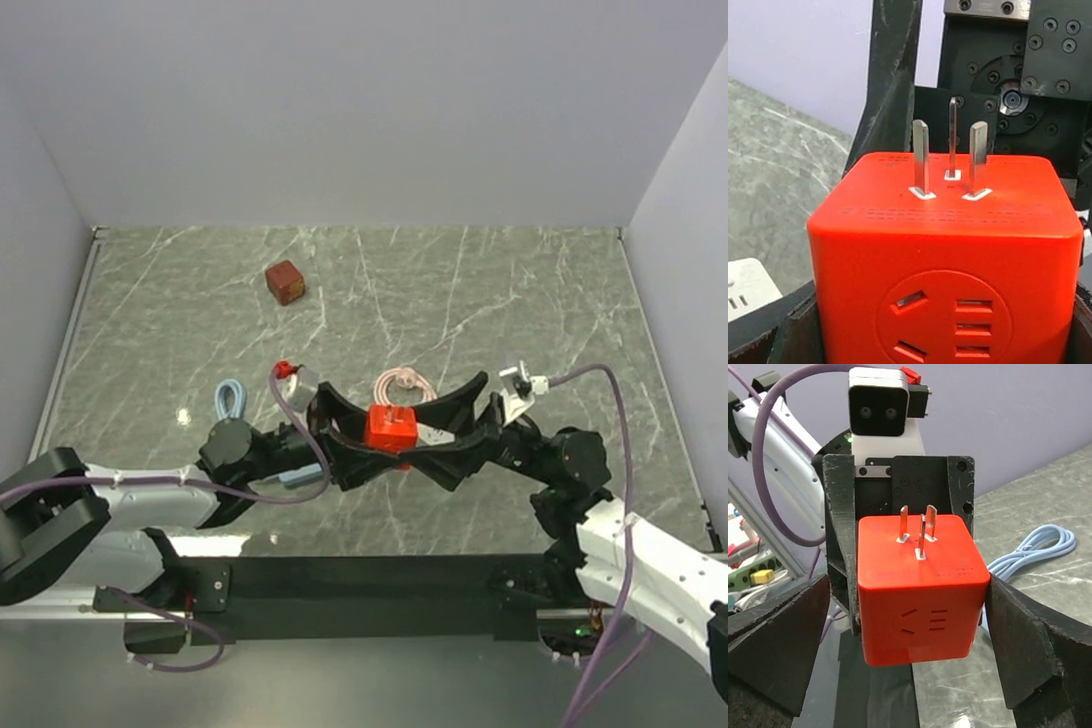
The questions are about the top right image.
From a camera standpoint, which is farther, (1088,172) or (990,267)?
(1088,172)

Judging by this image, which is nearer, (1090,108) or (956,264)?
(956,264)

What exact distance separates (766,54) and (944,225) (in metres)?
0.656

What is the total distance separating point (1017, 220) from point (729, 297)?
226 millimetres

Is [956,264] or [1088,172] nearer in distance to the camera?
[956,264]

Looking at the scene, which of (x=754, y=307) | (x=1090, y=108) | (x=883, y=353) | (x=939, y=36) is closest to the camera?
(x=883, y=353)

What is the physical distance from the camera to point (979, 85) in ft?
0.706

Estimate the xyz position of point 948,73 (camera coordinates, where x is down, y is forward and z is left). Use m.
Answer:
(-0.052, 0.218, -0.019)

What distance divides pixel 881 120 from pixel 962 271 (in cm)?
8.5

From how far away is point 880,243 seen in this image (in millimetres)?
91

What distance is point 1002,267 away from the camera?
9.0cm

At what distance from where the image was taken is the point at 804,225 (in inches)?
19.11

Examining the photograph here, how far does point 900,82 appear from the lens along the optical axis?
0.176 metres

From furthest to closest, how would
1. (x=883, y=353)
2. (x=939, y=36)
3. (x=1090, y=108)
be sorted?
(x=939, y=36), (x=1090, y=108), (x=883, y=353)

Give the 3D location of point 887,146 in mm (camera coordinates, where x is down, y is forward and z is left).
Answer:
(-13, 166, 8)

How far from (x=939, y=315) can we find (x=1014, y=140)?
0.139 meters

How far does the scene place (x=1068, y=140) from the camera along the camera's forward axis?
0.208 m

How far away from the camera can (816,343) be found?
0.101 meters

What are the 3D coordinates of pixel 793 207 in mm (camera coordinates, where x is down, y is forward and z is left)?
(28, 503, 124)

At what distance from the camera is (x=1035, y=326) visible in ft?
0.305

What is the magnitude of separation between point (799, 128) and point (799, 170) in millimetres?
104

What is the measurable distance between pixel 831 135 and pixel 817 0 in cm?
17.9

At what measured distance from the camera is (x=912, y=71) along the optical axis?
0.605ft
